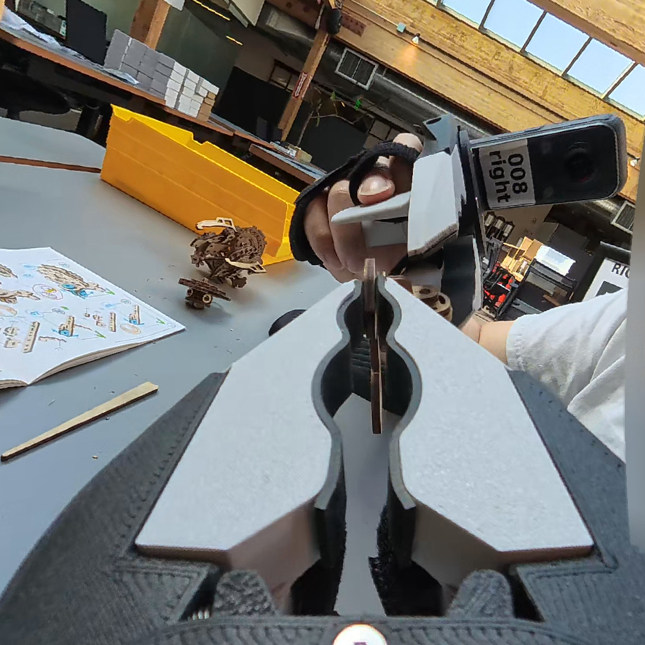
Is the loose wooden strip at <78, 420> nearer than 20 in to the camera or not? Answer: Yes
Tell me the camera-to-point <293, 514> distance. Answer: It's about 2.7 in away.
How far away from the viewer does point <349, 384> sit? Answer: Its depth is about 4.3 in.
